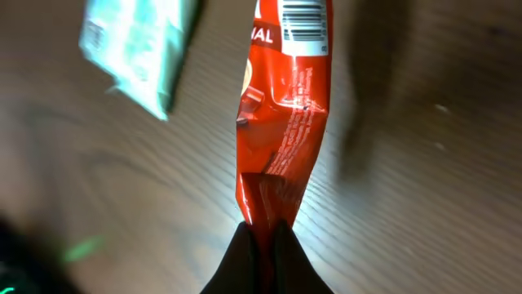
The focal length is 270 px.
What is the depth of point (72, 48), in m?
0.216
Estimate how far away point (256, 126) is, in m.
0.081
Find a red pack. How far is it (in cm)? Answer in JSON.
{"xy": [285, 94], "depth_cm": 7.8}
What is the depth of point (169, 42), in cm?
15.6
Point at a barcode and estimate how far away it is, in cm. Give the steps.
Location: (303, 21)
Edges: (281, 27), (326, 27)
Size in the image = 326 − 281 = 45 px
True size ≈ 1.2 cm
Depth = focal length × true size ÷ size in the image = 270 × 1.2 ÷ 45 = 7.2 cm
